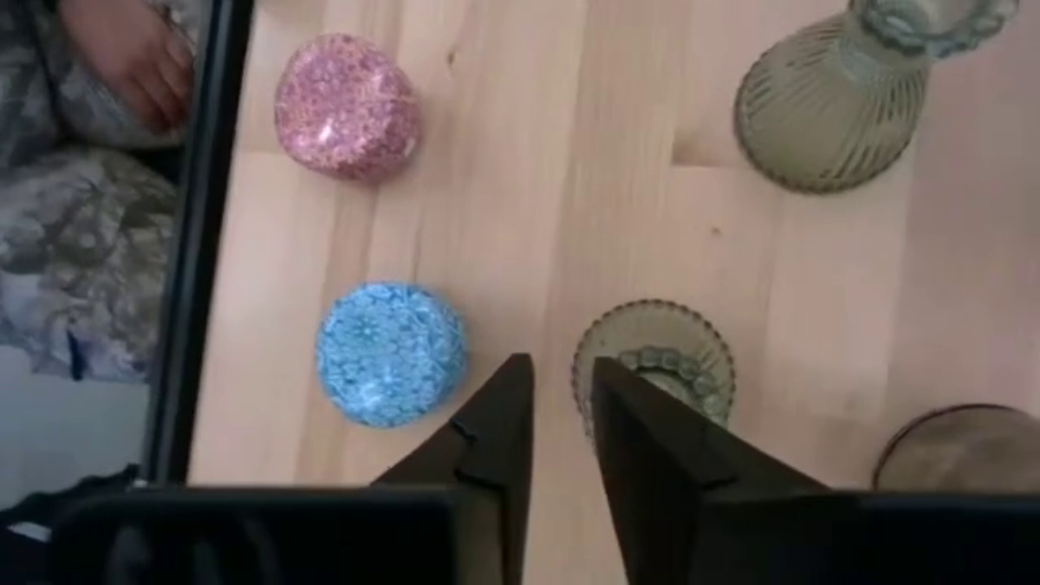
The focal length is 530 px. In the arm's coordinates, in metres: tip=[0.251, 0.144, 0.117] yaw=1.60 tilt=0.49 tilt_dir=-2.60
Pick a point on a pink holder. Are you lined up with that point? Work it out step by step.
Pink holder: at (345, 98)
Spot straight below the gripper: (617, 353)
Error right in the image ≈ -0.113 m
Error up in the image ≈ 0.111 m
Image right, in the arm's axes = (cos(yaw), sin(yaw)) = (cos(1.60), sin(1.60)) = (-0.029, 1.000)
Image up, in the arm's axes = (-sin(yaw), cos(yaw)) = (-1.000, -0.029)
Move = error right · image right + error up · image up = -0.113 · (-0.029, 1.000) + 0.111 · (-1.000, -0.029) = (-0.108, -0.116) m
Target = tip + move = (0.251, 0.144) + (-0.108, -0.116) = (0.143, 0.028) m
Distance to move = √((-0.108)² + (-0.116)²) = 0.158 m
Lined up (within 0.02 m)? 0.158 ≥ 0.02, so no
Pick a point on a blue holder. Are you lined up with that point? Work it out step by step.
Blue holder: at (392, 335)
Spot straight below the gripper: (617, 353)
Error right in the image ≈ -0.089 m
Error up in the image ≈ 0.009 m
Image right, in the arm's axes = (cos(yaw), sin(yaw)) = (cos(1.60), sin(1.60)) = (-0.029, 1.000)
Image up, in the arm's axes = (-sin(yaw), cos(yaw)) = (-1.000, -0.029)
Move = error right · image right + error up · image up = -0.089 · (-0.029, 1.000) + 0.009 · (-1.000, -0.029) = (-0.006, -0.089) m
Target = tip + move = (0.251, 0.144) + (-0.006, -0.089) = (0.245, 0.055) m
Distance to move = √((-0.006)² + (-0.089)²) = 0.089 m
Lined up (within 0.02 m)? 0.089 ≥ 0.02, so no
